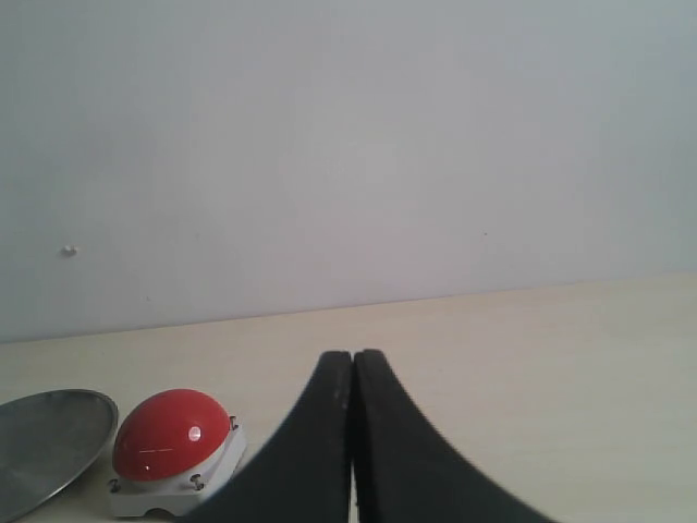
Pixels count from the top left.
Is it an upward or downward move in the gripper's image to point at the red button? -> Down.
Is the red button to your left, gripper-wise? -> Yes.
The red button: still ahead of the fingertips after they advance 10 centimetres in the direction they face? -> Yes.
